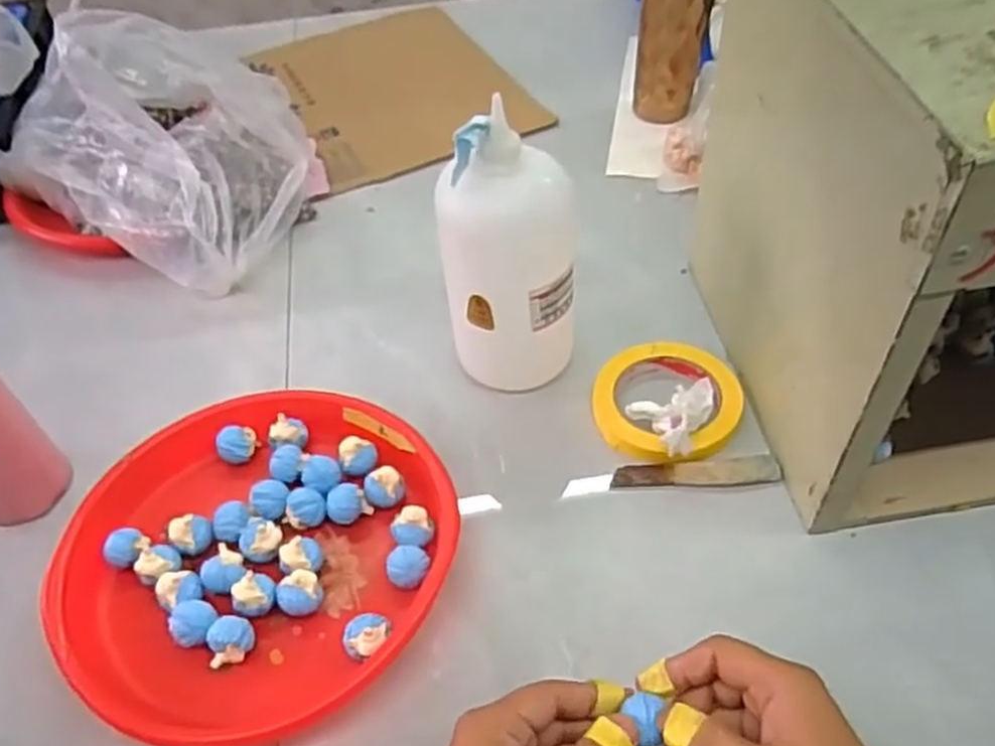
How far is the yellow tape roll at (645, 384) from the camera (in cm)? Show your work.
Edges: (590, 402), (745, 402)
True size ≈ 11.7 cm
Apparent size = 745 − 590 = 155 px
Focal length ≈ 800 px
Distance from the camera = focal length × true size / apparent size = 800 × 11.7 / 155 = 60.4 cm
